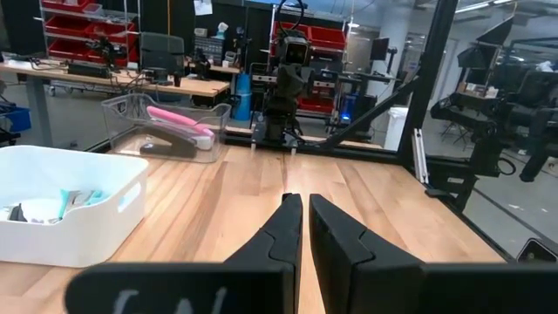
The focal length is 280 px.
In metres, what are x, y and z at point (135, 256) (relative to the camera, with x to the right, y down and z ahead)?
(-0.173, 0.115, 0.332)

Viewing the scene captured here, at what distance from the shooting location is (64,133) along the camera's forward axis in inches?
119.41

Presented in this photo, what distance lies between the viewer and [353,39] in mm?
4469

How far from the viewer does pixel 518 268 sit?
0.035m

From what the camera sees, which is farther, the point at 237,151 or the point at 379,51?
the point at 379,51

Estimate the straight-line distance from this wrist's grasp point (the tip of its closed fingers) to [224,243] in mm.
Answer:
294

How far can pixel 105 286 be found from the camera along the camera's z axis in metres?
0.034

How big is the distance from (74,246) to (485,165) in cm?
94.3

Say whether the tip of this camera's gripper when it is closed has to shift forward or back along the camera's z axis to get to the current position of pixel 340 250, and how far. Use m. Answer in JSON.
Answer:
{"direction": "back", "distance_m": 0.042}

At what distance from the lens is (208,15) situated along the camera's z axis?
4.639 meters

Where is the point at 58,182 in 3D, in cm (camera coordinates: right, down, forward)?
(-31.9, 3.3, 40.0)

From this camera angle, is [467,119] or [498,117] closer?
[498,117]

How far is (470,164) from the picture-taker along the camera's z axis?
2.696 ft

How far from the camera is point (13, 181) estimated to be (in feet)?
1.261

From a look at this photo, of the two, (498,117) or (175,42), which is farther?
(175,42)

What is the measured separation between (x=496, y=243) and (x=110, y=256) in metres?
0.575

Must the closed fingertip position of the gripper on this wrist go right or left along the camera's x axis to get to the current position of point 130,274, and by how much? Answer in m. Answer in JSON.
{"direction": "left", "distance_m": 0.029}

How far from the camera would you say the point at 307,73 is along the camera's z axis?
21.59 inches

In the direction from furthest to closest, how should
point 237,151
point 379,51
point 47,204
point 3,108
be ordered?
point 379,51 → point 3,108 → point 237,151 → point 47,204

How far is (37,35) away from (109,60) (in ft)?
10.679

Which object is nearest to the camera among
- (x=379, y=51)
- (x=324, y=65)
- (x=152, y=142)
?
(x=152, y=142)

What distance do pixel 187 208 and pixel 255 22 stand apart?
474.5 centimetres

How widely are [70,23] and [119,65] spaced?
2.877 meters

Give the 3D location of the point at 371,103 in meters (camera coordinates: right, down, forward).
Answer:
(1.342, -0.835, 4.175)

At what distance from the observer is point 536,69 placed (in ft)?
2.159

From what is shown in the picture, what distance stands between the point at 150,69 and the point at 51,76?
0.625 meters

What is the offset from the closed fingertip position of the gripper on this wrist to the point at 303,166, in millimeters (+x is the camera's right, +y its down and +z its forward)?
(44, -4, 573)
